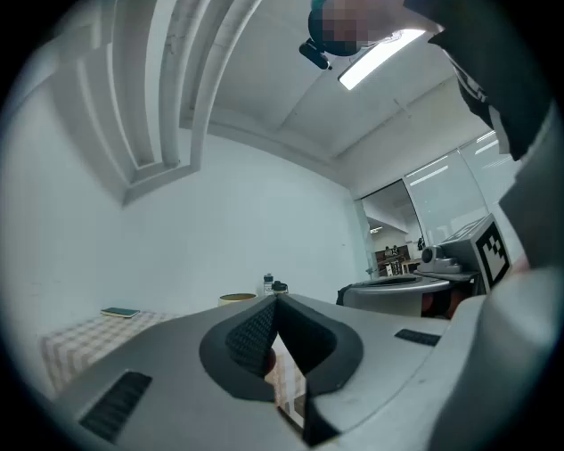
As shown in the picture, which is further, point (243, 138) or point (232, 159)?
point (243, 138)

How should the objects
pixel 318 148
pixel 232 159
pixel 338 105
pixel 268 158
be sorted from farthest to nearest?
1. pixel 318 148
2. pixel 338 105
3. pixel 268 158
4. pixel 232 159

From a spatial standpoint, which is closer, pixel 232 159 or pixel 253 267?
pixel 253 267

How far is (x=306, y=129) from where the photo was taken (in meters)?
2.19

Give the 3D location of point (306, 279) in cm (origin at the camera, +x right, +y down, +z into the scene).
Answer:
(25.2, 54.6, 128.8)

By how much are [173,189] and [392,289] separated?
126.9 centimetres

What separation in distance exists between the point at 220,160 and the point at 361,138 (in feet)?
9.44

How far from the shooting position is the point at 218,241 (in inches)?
37.79

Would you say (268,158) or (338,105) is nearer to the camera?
(268,158)

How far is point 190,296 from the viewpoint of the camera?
737mm

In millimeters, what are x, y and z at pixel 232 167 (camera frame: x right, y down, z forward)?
(-492, -577, 1213)

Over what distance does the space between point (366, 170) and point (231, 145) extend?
8.330ft

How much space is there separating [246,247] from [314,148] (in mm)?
2474

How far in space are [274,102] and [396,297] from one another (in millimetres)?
2414

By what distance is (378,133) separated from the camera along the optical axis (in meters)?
2.02

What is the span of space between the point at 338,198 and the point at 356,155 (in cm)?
132.2

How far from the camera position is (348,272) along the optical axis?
1.69 metres

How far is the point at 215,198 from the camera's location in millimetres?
1039

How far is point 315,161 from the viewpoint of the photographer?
2.39 m

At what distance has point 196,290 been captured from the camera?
0.77 m

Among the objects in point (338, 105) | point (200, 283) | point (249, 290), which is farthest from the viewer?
point (338, 105)

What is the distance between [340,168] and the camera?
2.87m

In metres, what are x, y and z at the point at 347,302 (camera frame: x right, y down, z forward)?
(0.064, 0.076, 0.114)
